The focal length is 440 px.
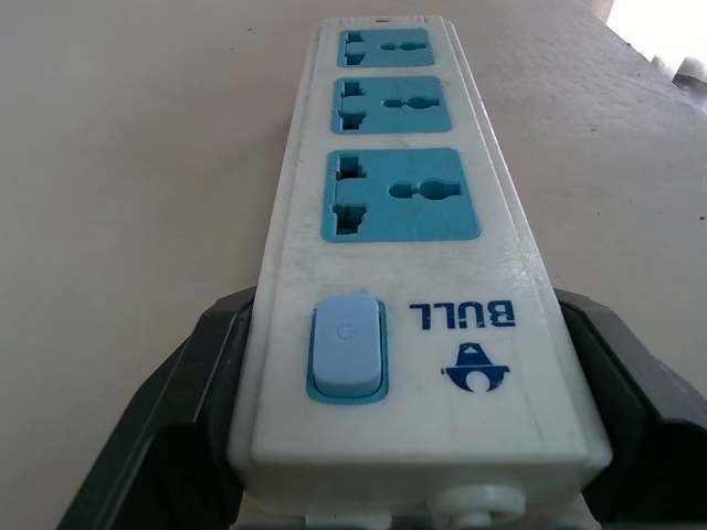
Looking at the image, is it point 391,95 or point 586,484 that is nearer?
point 586,484

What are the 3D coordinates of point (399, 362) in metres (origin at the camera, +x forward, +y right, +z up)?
(0.071, 0.007, -0.016)

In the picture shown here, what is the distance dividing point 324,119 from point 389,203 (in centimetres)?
4.2

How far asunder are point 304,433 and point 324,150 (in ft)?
0.243

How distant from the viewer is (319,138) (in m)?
0.118

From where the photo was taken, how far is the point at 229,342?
0.234 ft

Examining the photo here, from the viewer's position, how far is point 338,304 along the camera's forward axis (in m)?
0.075

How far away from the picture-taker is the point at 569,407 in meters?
0.065

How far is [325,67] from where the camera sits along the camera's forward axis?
0.148m

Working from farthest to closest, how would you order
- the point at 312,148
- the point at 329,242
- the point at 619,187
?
the point at 619,187, the point at 312,148, the point at 329,242

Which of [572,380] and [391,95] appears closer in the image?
[572,380]

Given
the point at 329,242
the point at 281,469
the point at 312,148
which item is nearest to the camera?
the point at 281,469

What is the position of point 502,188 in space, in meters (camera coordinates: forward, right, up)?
(0.100, 0.034, 0.018)

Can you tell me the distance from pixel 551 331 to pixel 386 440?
0.109 feet

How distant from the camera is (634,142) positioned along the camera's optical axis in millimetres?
179

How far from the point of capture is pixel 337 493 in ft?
0.221

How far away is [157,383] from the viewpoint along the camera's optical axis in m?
0.065

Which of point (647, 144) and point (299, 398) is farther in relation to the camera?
point (647, 144)

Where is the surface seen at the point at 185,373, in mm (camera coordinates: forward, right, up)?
(65, -25, -16)

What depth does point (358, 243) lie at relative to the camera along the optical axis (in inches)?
3.52

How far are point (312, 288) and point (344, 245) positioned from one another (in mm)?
13

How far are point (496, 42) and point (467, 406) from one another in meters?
0.243

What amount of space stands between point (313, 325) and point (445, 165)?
5.5cm
